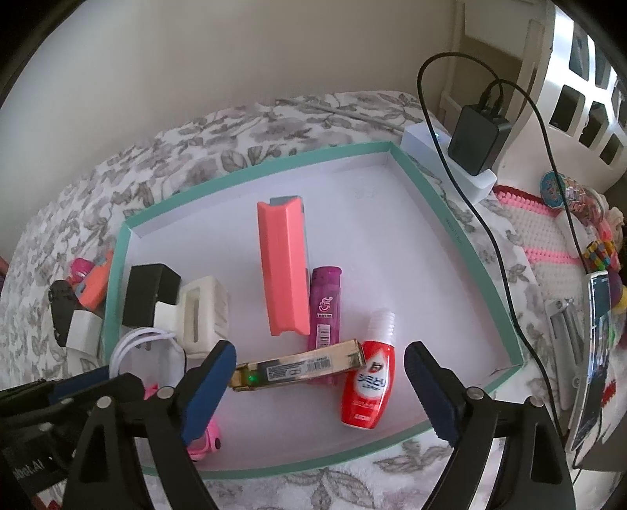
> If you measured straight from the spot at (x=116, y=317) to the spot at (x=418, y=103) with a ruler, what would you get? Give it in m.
0.52 metres
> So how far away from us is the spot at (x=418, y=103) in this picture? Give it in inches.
13 inches
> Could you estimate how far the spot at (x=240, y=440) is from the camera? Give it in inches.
5 inches
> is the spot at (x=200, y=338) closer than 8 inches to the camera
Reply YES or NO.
YES
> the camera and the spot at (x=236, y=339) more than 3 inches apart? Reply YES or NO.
YES
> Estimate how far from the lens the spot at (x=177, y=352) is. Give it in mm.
130 millimetres
